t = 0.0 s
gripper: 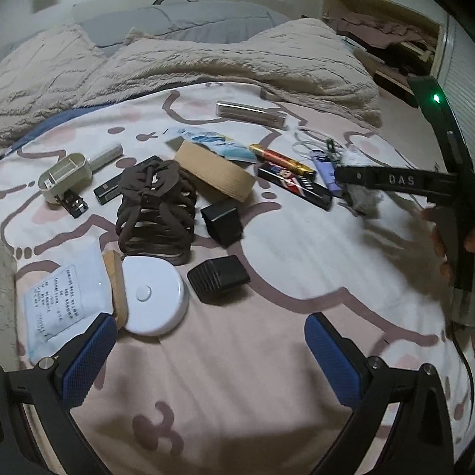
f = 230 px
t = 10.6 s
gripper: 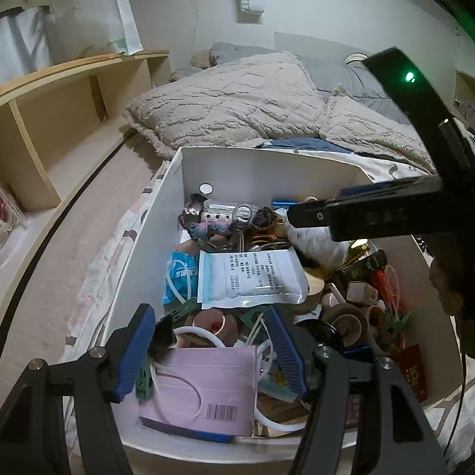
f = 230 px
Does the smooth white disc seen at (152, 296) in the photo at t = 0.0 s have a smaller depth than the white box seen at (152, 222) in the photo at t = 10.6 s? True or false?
True.

